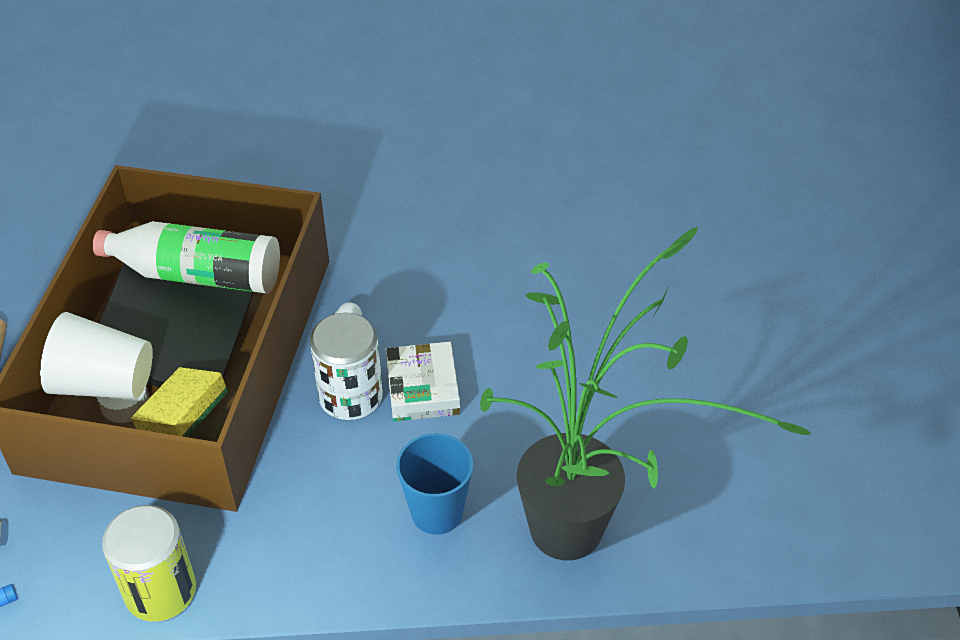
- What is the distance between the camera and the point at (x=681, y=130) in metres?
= 1.85
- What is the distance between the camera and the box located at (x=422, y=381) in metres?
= 1.52
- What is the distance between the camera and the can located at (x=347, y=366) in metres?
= 1.44
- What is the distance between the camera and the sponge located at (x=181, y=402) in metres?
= 1.43
